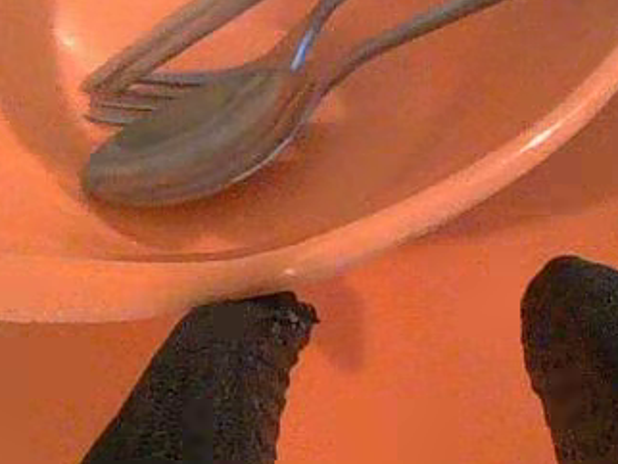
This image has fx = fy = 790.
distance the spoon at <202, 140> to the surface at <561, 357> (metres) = 0.099
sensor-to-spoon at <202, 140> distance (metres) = 0.165
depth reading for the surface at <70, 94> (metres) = 0.194
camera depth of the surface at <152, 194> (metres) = 0.166
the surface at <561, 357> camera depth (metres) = 0.086
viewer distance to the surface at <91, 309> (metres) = 0.094
